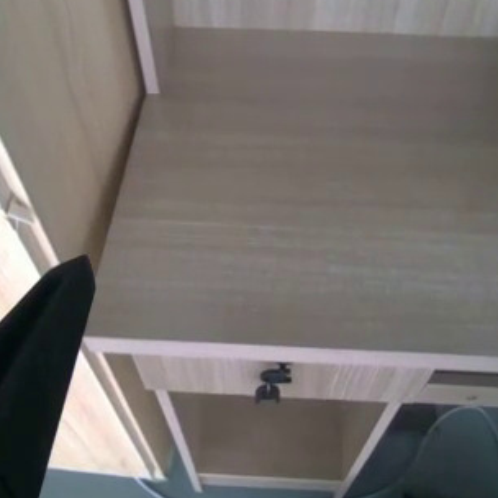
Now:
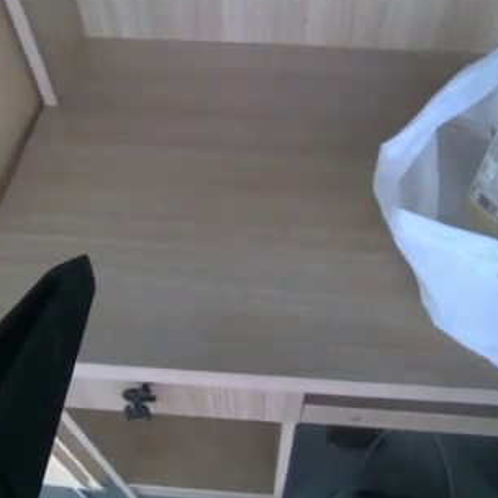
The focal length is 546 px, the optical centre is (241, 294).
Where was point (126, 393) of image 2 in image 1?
[263, 374]
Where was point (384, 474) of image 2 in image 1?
[443, 460]
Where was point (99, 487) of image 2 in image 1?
[162, 477]
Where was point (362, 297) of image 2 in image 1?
[492, 276]
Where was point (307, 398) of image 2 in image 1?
[434, 375]
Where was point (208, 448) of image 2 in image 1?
[274, 436]
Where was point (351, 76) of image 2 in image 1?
[442, 63]
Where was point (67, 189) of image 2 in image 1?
[185, 175]
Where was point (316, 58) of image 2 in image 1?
[406, 46]
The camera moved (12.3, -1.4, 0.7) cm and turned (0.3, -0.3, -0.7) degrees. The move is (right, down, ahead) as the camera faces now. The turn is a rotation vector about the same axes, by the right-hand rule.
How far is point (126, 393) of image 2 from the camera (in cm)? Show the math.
Same point in image 1: (263, 374)
Lens distortion: small
Corrected for the turn = (263, 374) rotated by (-0.3, 0.3, 0.7) degrees = (265, 377)
Shift in x = 265 - 126 = 139 px
Pixels from centre = 265 - 241 = 24 px
Depth = (focal length × move right - pixels from centre × move ahead) / shift = (546 × 12.3 - 24 × 0.7) / 139 = (6715.8 - 16.8) / 139 = 6699 / 139 = 48.2 cm
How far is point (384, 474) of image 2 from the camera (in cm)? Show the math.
Same point in image 1: (443, 460)
Lens distortion: small
Corrected for the turn = (443, 460) rotated by (-0.3, 0.3, 0.7) degrees = (445, 466)
Shift in x = 445 - 384 = 61 px
Pixels from centre = 445 - 241 = 204 px
Depth = (focal length × move right - pixels from centre × move ahead) / shift = (546 × 12.3 - 204 × 0.7) / 61 = (6715.8 - 142.8) / 61 = 6573 / 61 = 107.8 cm
